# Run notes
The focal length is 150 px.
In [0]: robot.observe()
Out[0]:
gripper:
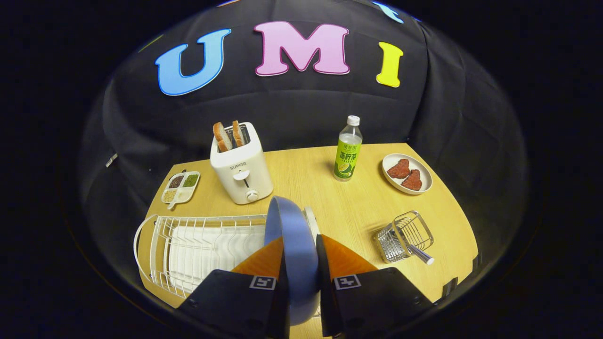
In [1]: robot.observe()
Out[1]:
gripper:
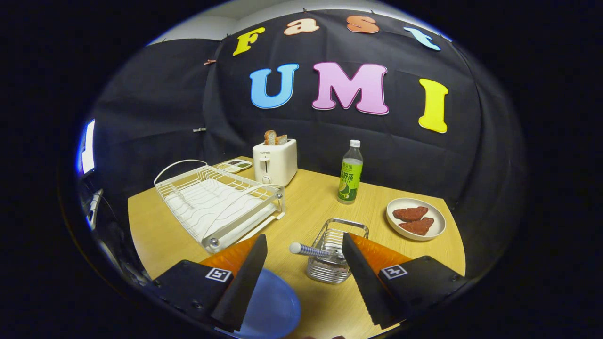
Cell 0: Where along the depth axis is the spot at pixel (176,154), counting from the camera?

I'd estimate 0.466 metres.

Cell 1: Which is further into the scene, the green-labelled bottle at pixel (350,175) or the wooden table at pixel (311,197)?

That's the wooden table.

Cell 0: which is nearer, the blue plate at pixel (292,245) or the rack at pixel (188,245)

The blue plate is closest.

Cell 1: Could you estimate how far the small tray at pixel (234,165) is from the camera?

Maybe 0.678 metres.

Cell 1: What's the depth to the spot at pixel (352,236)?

0.131 metres.

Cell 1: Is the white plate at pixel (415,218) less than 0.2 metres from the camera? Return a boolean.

False

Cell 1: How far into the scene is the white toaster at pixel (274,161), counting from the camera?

Depth: 0.475 metres.

